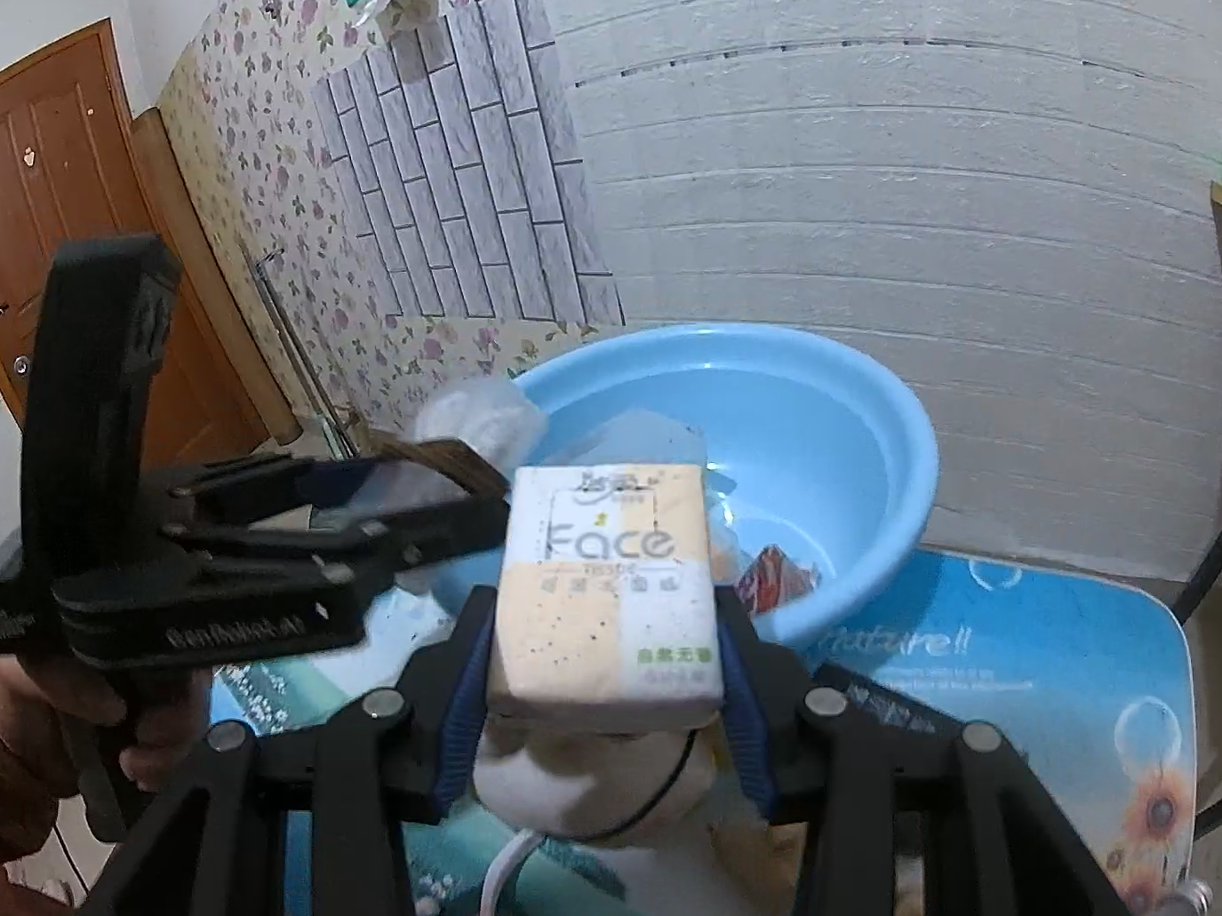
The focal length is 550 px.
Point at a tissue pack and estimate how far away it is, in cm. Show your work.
Pixel: (606, 577)
Endpoints: (498, 601), (713, 596)
Size in the image = sqrt((713 - 498)^2 + (601 - 596)^2) = 215 px
True size: about 4.5 cm
Depth = focal length * true size / size in the image = 550 * 4.5 / 215 = 11.5 cm
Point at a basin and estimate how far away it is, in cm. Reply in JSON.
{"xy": [877, 426], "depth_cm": 25.6}
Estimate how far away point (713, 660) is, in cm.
10.1
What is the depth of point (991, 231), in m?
0.493
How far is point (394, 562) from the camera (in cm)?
14.2
